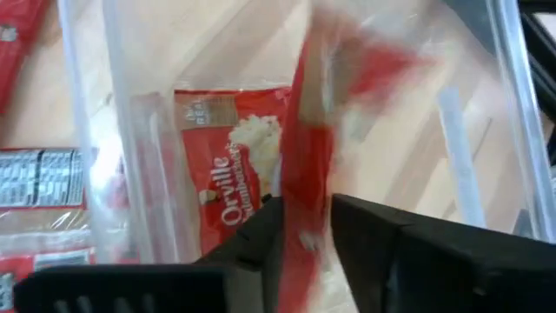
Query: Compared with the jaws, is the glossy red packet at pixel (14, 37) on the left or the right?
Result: left
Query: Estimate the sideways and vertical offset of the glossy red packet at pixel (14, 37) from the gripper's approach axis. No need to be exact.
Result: left 8 in / up 3 in
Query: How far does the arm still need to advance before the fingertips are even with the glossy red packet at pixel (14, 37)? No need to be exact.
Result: 5 in
